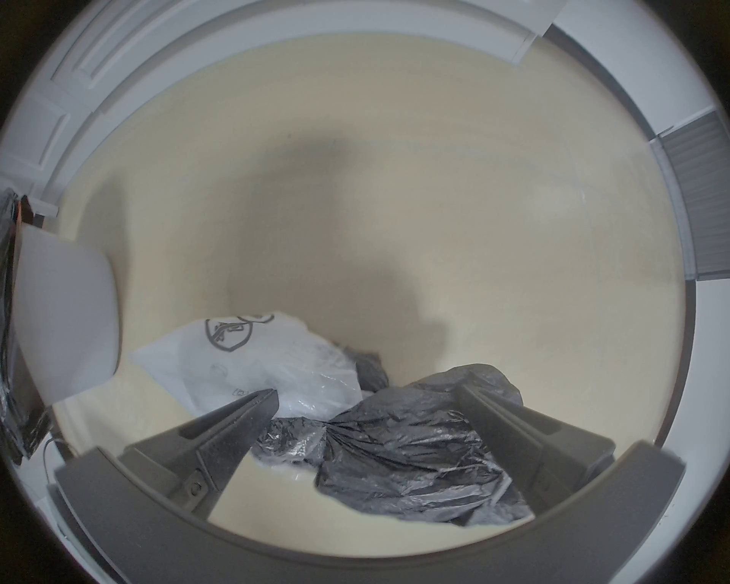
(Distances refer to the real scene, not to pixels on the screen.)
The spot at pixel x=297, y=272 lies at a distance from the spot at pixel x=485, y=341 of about 16.3 centimeters.
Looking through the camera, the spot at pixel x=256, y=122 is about 14.3 centimeters away.
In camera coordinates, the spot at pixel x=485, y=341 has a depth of 14.9 centimeters.
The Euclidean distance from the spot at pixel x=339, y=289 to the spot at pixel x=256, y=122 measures 19.2 centimeters.
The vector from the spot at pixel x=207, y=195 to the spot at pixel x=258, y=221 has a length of 6.7 centimeters.
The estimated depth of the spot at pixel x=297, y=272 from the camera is 14.2 centimeters.
